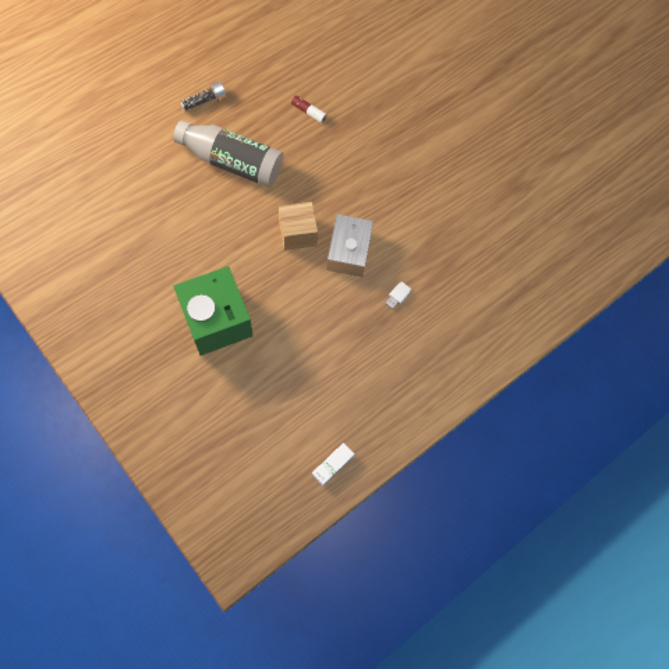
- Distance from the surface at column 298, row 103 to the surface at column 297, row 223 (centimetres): 20 cm
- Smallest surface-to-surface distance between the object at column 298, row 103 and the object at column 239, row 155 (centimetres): 8 cm
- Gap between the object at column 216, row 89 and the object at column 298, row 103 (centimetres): 9 cm
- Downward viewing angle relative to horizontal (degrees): 72 degrees
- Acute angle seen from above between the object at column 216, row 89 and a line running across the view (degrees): 30 degrees
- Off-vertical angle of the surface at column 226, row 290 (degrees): 90 degrees
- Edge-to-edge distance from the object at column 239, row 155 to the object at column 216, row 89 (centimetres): 3 cm
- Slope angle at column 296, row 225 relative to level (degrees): 0 degrees
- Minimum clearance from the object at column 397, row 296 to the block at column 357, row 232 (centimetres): 4 cm
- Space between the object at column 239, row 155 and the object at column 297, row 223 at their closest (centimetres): 4 cm
